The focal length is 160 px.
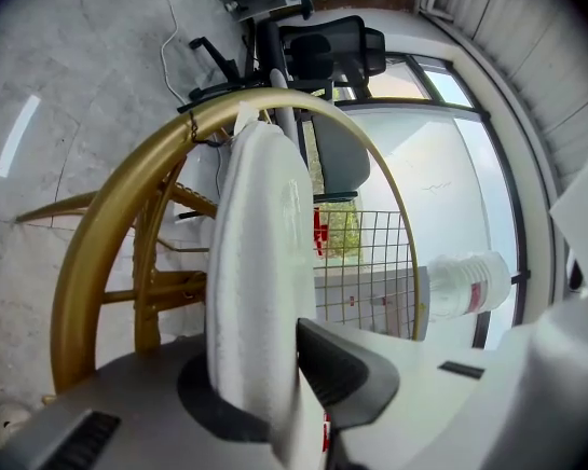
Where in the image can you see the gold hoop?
[159,157]

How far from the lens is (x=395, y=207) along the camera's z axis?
1136mm

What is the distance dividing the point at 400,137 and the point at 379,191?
1.879ft

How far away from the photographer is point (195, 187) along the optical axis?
1.988 feet

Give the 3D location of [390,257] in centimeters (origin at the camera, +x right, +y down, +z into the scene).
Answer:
(66.8, 15.0, 104.8)

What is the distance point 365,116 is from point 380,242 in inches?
44.22

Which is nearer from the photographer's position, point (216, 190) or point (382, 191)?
point (216, 190)

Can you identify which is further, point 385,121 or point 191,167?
point 385,121

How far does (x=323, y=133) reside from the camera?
727mm

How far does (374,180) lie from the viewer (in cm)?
118.5

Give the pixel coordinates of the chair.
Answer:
[99,245]

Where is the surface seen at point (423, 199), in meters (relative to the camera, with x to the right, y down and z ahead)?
(1.011, -0.276, 1.090)

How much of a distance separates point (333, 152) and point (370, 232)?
2.177 ft

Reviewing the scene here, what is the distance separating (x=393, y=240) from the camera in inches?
43.58

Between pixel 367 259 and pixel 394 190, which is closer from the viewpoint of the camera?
pixel 394 190

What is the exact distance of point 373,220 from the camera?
3.804 feet

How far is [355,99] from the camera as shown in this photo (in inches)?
46.30

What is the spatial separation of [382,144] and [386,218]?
632 millimetres

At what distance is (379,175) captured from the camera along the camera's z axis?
118.1 cm
